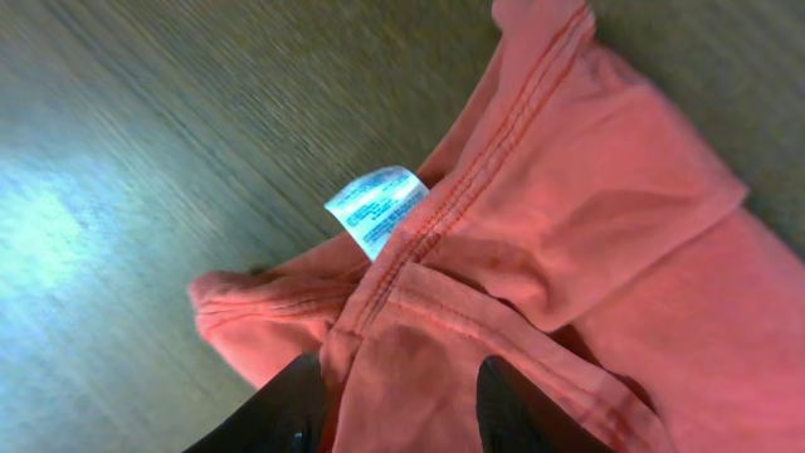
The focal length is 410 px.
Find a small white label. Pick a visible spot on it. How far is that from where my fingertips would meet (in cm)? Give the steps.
Where the fingertips would meet: at (398, 375), depth ≈ 9.5 cm
Small white label: at (375, 206), depth ≈ 14.8 cm
Forward = object depth - fingertip depth = 14.8 - 9.5 = 5.3 cm
Right of the fingertips ≈ -0.8 cm
Down from the fingertips ≈ -4.1 cm
Distance = sqrt(forward^2 + right^2 + down^2) = sqrt(5.3^2 + (-0.8)^2 + (-4.1)^2) = 6.7 cm
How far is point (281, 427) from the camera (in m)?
0.066
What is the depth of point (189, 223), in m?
0.166
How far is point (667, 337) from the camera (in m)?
0.124
